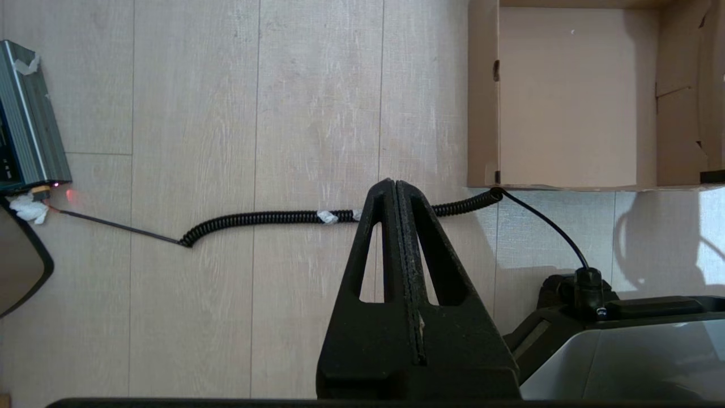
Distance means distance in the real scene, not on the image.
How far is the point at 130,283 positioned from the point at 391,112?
20.93 inches

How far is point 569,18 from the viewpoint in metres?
0.618

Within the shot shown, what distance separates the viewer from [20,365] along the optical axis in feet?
2.150

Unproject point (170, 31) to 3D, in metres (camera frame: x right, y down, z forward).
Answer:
(-0.305, -0.297, 0.617)

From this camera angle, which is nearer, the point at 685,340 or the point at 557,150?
the point at 685,340

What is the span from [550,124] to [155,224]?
692mm

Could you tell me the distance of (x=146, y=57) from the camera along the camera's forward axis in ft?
2.033

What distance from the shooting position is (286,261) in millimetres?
640

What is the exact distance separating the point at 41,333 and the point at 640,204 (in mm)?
1062

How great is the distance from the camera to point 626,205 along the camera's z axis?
2.099 ft

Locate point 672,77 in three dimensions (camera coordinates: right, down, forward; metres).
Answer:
(0.519, -0.220, 0.601)

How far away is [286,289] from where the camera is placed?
0.642 meters

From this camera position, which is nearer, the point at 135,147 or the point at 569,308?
the point at 569,308

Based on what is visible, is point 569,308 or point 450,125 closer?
point 569,308

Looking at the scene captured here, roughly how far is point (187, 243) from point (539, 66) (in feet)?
2.176

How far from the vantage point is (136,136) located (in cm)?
62.9

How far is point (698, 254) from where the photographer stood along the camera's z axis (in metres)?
0.646

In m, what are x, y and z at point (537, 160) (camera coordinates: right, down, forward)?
(0.308, -0.086, 0.627)

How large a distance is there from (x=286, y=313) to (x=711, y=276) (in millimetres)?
749

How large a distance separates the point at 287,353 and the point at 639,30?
0.816 metres

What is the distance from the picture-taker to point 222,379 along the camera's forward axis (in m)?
0.649
